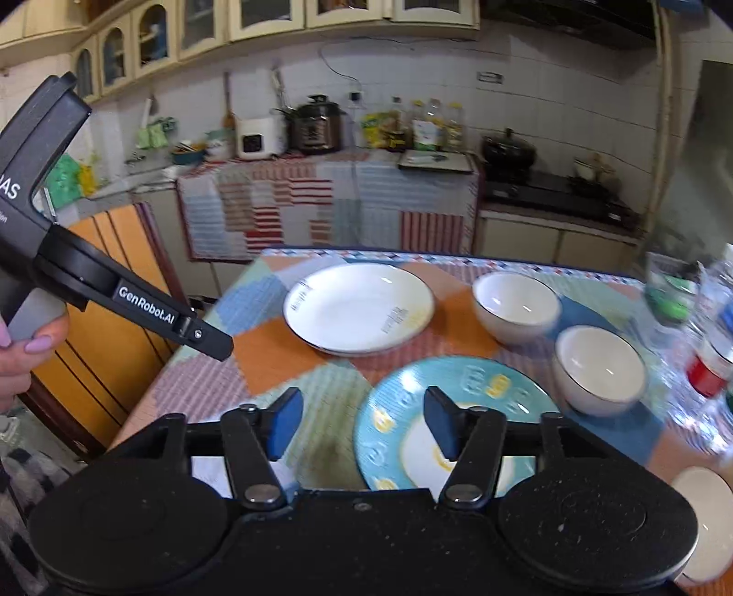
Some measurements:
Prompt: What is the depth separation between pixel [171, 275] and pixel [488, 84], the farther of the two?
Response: 0.652 meters.

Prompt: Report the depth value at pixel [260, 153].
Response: 1.455 meters.

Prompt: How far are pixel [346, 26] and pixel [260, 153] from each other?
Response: 0.727 meters.

